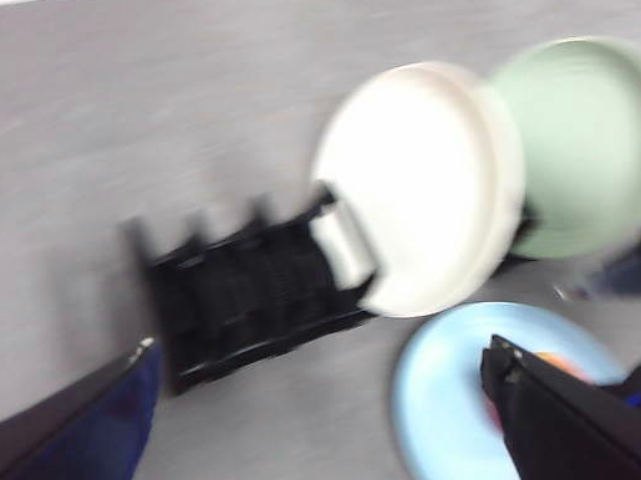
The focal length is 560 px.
pre-approach gripper alignment for the blue plate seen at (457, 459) (millimeters; count right and up as positive): 104, -243
fingers to the blue plate forward along the gripper's axis (millimeters): 241
